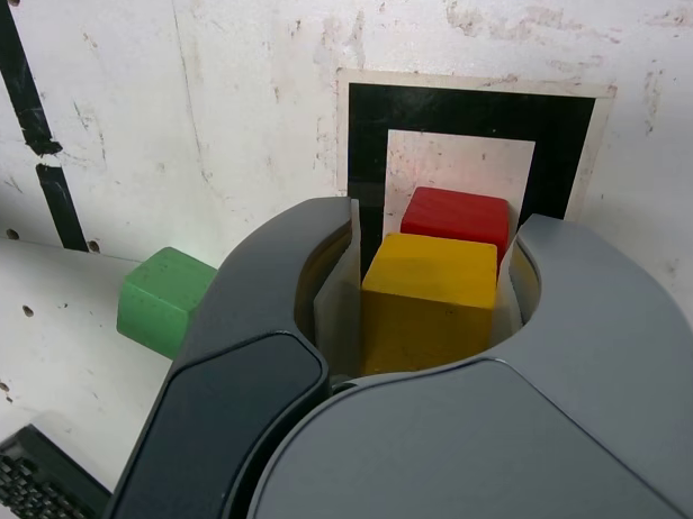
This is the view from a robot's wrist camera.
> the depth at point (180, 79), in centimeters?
From the lens, point (180, 79) is about 20 cm away.
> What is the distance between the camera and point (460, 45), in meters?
In camera coordinates, point (460, 45) has a depth of 0.17 m.
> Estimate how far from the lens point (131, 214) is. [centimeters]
Along the camera's viewing axis, point (131, 214) is 25 cm out.
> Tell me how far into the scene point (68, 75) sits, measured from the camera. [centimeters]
Relative to the camera, point (68, 75) sits at a depth of 22 cm.
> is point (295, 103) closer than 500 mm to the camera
yes
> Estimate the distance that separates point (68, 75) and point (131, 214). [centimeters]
As the crow flies, point (68, 75) to point (131, 214) is 8 cm.
